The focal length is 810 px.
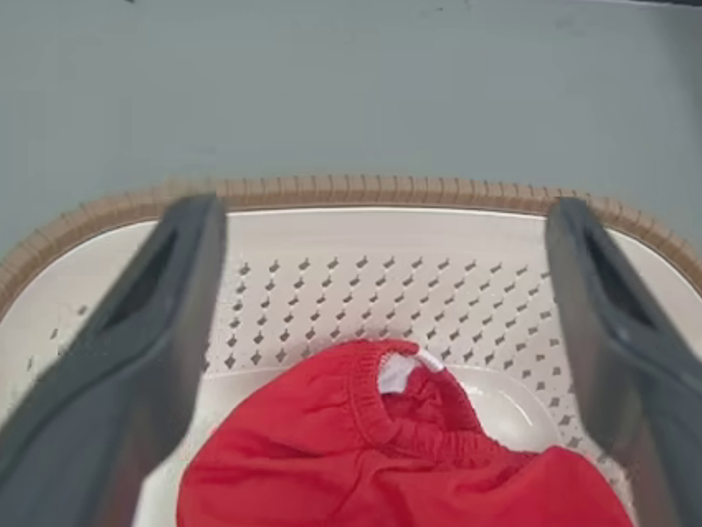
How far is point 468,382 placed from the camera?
43.7 centimetres

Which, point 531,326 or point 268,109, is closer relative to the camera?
point 531,326

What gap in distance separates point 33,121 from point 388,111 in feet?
0.706

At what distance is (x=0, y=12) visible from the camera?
19.18 inches

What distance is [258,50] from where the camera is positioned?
51.5 centimetres

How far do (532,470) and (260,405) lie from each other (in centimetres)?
13.1

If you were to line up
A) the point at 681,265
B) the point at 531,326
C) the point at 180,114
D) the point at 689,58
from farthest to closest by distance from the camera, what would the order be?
1. the point at 689,58
2. the point at 180,114
3. the point at 531,326
4. the point at 681,265

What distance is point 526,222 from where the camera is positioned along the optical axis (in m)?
0.336

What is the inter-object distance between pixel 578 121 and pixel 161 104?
28.0cm

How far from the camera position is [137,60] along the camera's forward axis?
0.493 metres

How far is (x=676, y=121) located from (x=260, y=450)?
0.387 m

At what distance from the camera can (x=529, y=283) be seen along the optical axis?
379mm

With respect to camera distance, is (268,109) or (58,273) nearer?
(58,273)

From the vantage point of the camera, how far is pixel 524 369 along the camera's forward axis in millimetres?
426

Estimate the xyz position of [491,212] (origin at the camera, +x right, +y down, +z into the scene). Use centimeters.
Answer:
(5.9, -2.1, 33.3)

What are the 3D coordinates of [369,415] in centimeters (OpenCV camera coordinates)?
(0.9, 6.9, 37.5)

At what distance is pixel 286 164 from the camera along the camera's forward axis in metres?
0.482

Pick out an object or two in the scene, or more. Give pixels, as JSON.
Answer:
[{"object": "gathered waistband", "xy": [400, 389]}]
